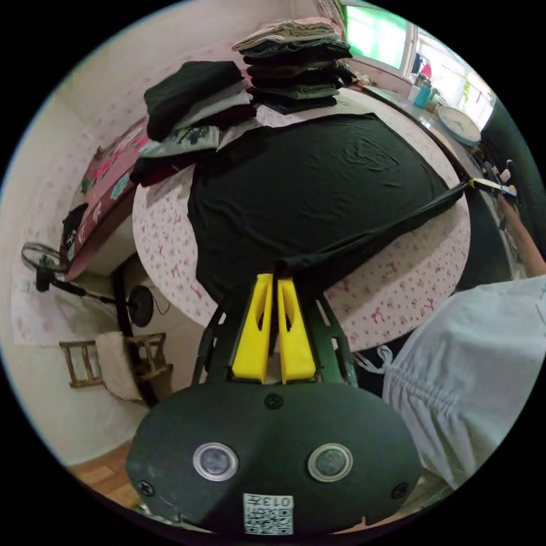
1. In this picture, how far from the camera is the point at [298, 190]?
0.318 m
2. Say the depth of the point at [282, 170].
0.335 m
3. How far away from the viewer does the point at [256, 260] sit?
0.297 m
